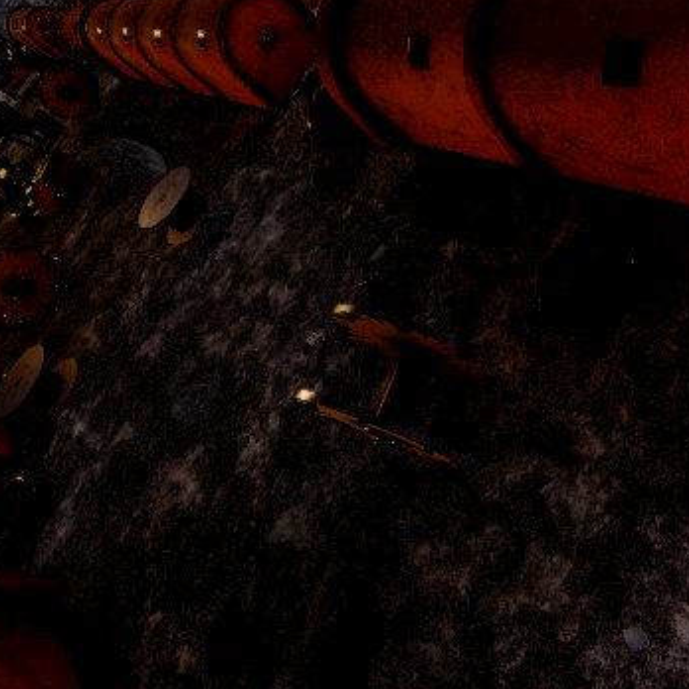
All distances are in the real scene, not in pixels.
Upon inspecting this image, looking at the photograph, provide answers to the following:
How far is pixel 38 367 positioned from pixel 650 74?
12.7 m

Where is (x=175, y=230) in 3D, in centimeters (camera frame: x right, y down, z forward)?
(-362, -259, 1434)

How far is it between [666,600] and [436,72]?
236 inches

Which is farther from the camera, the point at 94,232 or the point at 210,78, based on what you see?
the point at 94,232

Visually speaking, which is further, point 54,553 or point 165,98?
point 165,98

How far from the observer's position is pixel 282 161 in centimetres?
1258

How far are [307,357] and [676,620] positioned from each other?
5.75 meters

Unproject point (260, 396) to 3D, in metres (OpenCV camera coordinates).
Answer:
(-1.19, 0.72, 10.00)

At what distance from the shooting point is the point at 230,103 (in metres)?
15.5

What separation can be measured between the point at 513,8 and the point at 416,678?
263 inches

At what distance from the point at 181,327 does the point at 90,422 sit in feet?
8.29

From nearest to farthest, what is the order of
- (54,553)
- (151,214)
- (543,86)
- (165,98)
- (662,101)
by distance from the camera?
(662,101), (543,86), (54,553), (151,214), (165,98)

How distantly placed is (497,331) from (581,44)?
3.27m

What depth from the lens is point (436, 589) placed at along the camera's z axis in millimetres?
6520

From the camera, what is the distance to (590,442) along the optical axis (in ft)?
19.7

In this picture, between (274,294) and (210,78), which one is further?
(210,78)

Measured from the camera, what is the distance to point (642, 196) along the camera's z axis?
6.48m

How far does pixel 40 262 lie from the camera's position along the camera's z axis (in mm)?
16539

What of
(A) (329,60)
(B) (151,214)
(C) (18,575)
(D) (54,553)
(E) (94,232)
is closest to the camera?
(A) (329,60)

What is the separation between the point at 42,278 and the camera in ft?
54.3

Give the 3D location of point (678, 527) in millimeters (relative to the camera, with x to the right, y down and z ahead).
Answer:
(2815, 1516, 5209)

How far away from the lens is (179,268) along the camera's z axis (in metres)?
13.3

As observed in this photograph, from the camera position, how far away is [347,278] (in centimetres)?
954
